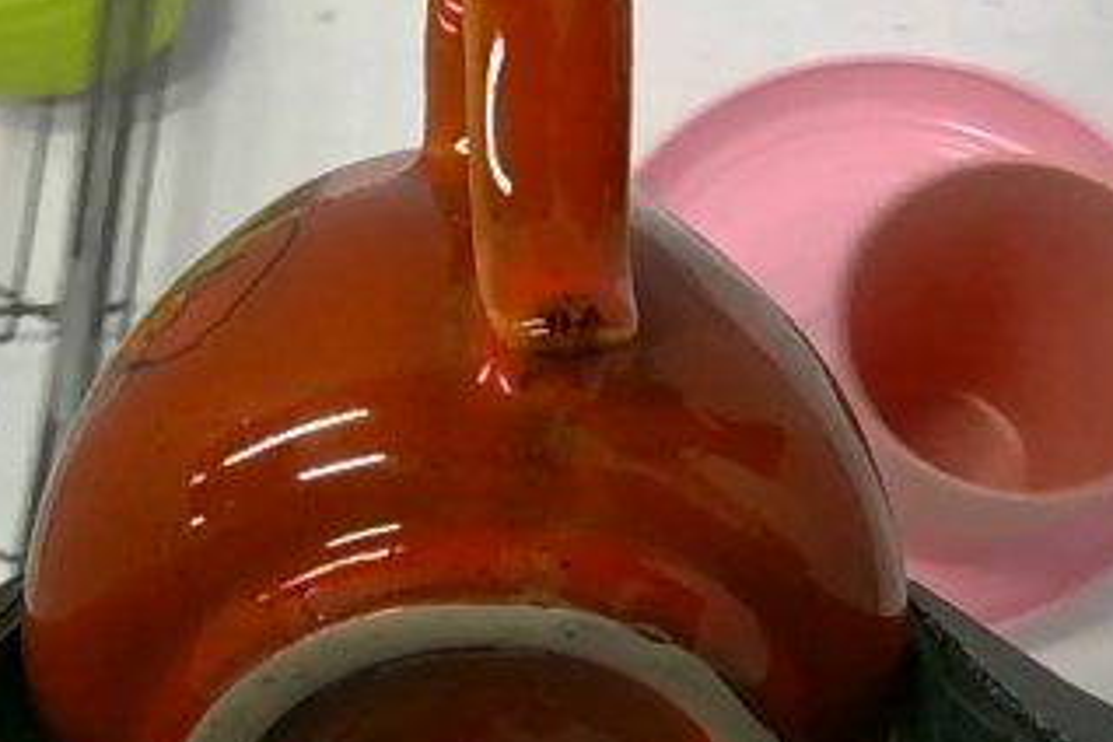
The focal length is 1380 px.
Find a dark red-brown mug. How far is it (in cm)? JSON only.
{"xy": [474, 502], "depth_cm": 9.7}
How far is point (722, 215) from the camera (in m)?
0.471
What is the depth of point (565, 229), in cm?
9.4
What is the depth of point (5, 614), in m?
0.128
